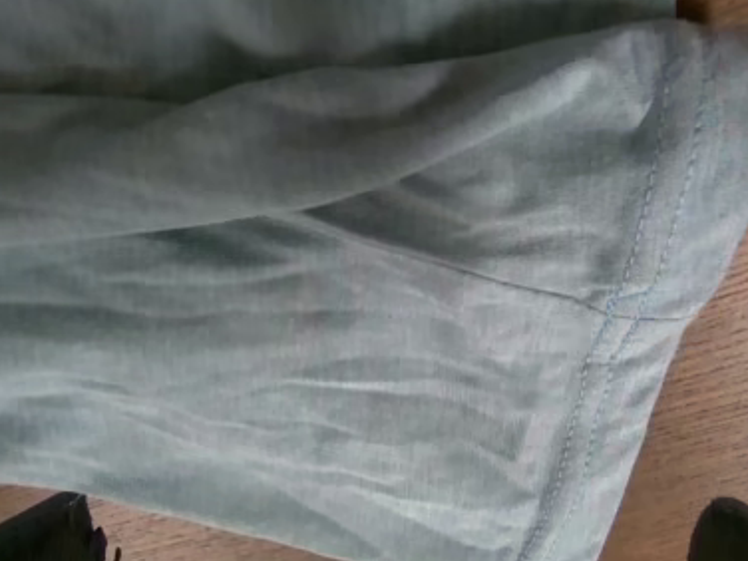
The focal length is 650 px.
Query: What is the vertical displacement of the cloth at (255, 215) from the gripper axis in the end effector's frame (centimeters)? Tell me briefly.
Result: 2.2 cm up in the wrist view.
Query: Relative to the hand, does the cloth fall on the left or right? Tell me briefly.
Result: Easy: left.
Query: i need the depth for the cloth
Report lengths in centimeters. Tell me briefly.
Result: Looks like 15.9 cm.
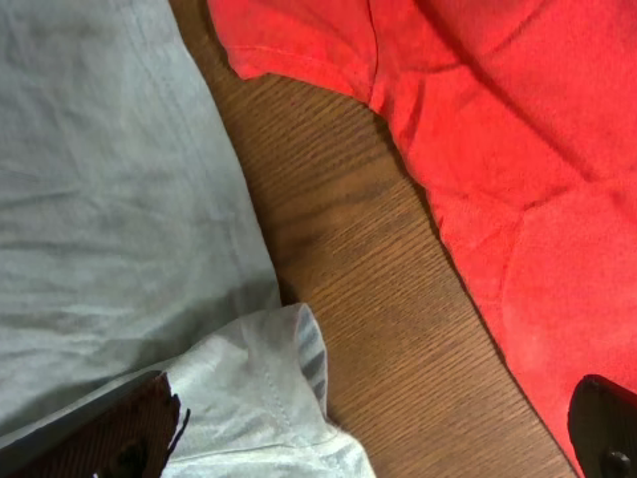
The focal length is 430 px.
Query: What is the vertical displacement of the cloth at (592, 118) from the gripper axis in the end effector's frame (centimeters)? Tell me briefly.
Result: 4.3 cm up in the wrist view.
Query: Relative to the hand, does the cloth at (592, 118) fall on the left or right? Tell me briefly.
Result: Easy: right.
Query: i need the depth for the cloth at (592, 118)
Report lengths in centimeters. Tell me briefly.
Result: Looks like 17.2 cm.
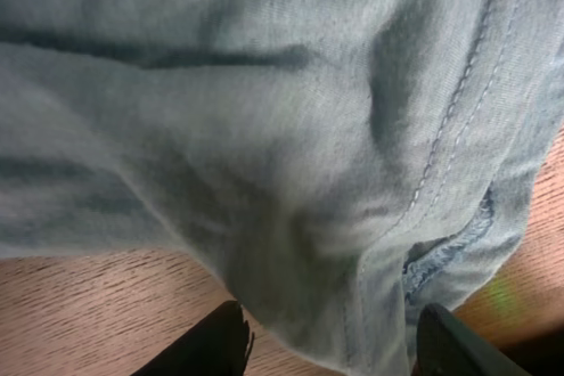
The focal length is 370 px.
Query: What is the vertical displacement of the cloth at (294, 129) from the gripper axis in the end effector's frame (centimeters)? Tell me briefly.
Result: 4.7 cm up in the wrist view.
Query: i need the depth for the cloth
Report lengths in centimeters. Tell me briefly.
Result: Looks like 8.6 cm.
